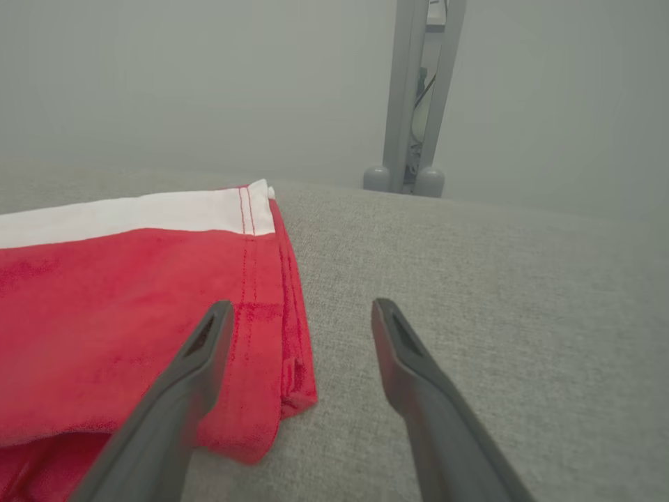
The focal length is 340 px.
Q1. Checking: how far is the spot at x=106, y=413 from my camera right now in inches? Round it.
A1. It's about 4 inches away.

Q2. Find the garment and give the pixel.
A2. x=59, y=314

Q3. Is the spot at x=618, y=137 out past 10 inches from the camera? Write 1 for yes and 0 for no.
A3. 1

Q4. Any grey post in view? Write 1 for yes and 0 for no.
A4. 1

